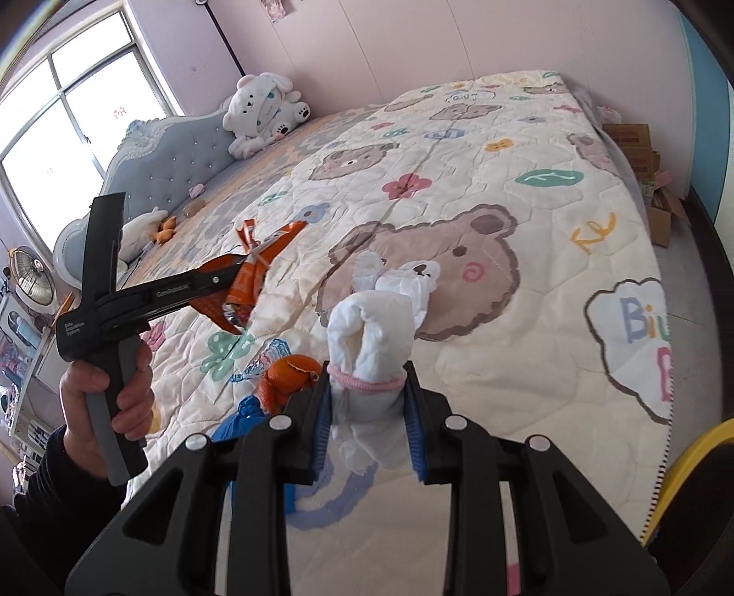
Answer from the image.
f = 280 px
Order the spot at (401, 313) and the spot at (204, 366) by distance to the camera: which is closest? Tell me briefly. The spot at (401, 313), I think.
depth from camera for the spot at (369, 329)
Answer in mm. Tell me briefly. About 96 mm.
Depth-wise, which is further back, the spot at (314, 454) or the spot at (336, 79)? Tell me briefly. My answer is the spot at (336, 79).
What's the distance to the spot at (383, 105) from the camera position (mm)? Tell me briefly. Close to 1285 mm.
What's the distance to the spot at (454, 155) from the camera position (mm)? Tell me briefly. Close to 465 mm.
